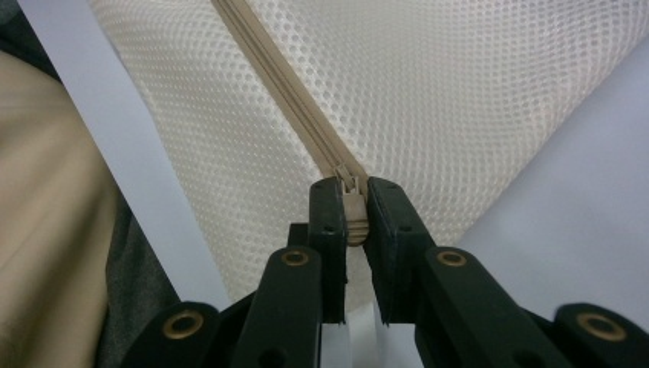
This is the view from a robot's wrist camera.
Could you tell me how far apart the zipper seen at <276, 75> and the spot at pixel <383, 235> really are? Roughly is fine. I get 0.07 m.
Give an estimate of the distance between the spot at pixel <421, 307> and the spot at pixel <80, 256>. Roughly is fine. About 0.22 m.
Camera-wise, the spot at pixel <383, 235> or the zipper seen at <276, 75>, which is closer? The spot at pixel <383, 235> is nearer.
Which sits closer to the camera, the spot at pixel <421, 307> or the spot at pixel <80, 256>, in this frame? Going with the spot at pixel <421, 307>.
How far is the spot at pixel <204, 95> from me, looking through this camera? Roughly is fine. Close to 0.15 m.
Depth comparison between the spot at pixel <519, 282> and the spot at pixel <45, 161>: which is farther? The spot at pixel <45, 161> is farther.
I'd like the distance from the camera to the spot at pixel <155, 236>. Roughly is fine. Roughly 0.17 m from the viewpoint.
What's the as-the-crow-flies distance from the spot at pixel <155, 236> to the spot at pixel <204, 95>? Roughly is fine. 0.08 m
